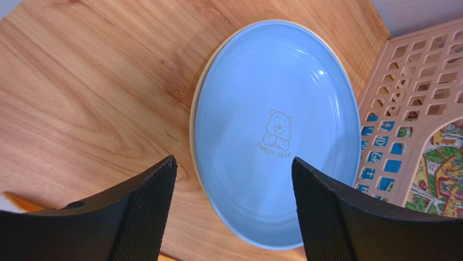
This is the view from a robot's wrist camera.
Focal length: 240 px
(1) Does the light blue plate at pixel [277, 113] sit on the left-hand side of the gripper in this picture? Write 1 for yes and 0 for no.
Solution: 0
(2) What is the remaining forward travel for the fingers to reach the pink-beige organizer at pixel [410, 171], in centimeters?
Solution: 3.2 centimeters
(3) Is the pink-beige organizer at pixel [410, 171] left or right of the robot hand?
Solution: right
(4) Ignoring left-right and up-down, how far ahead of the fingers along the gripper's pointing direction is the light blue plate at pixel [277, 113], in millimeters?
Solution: 81 millimeters
